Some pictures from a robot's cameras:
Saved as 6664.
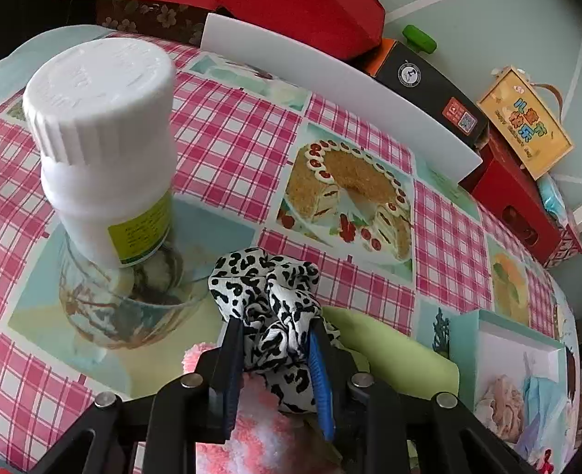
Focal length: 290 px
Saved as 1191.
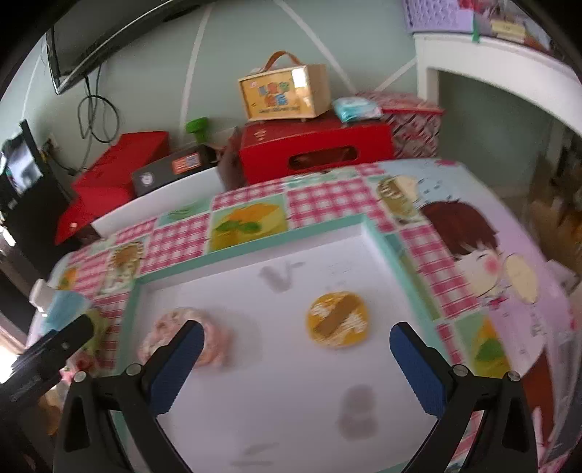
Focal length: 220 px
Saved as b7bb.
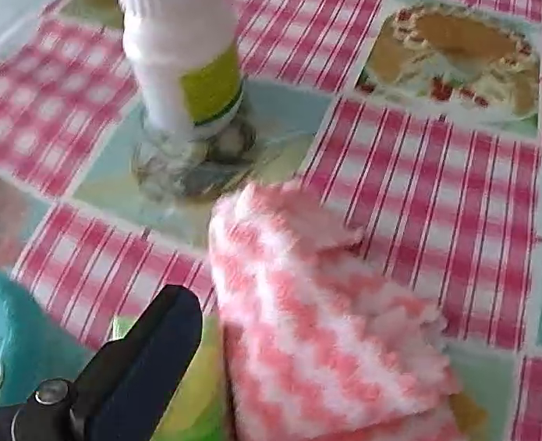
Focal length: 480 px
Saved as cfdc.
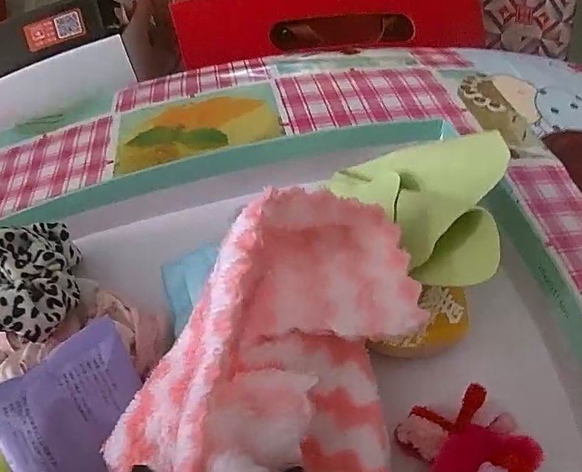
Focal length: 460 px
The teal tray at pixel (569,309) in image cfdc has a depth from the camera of 162 millimeters.
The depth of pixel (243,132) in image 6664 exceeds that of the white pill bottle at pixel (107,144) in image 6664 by 144 millimeters.
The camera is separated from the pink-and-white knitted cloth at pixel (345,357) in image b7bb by 162 millimeters.
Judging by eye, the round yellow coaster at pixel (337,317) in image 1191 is 171 millimeters from the camera.
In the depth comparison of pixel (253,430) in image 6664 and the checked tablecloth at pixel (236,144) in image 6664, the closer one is pixel (253,430) in image 6664.
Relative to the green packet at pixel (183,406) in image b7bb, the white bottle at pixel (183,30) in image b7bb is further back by 31 millimeters.
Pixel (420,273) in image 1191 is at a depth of 205 millimeters.
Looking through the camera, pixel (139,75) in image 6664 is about 64 millimeters away.
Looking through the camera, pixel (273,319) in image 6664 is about 121 millimeters away.
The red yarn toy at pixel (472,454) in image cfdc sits 126 millimeters from the camera.
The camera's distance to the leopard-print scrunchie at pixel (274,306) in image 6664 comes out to 121 millimeters.
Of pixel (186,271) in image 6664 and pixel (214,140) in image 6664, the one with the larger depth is pixel (214,140) in image 6664.
